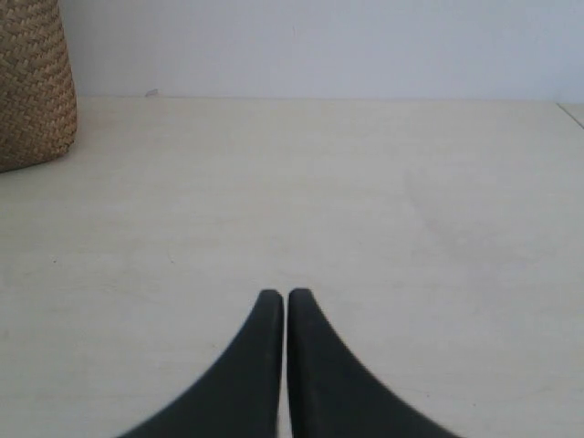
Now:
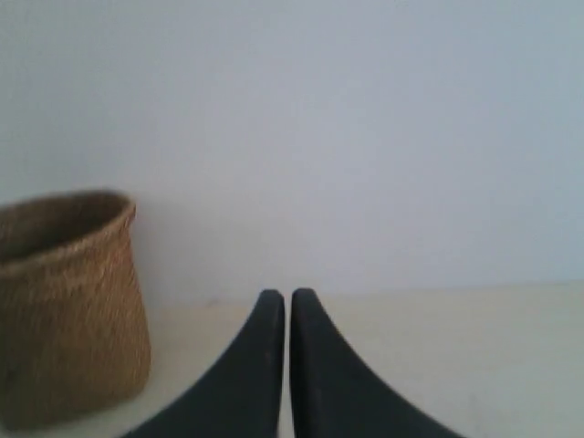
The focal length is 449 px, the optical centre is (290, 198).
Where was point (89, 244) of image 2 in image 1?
out of view
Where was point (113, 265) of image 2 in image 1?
out of view
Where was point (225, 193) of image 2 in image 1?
out of view
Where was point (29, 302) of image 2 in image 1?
out of view
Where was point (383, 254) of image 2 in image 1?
[340, 44]
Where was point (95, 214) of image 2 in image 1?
out of view
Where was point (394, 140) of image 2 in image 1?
out of view
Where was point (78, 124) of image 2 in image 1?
out of view
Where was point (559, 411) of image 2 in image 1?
[486, 181]
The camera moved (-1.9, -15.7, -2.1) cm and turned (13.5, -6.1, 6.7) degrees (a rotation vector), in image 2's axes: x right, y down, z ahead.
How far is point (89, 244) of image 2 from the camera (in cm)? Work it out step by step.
Match in image 1: out of view, so can't triangulate
Estimated depth ≈ 46.8 cm
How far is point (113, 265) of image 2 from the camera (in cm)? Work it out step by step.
Match in image 1: out of view, so can't triangulate
Estimated depth ≈ 50.6 cm
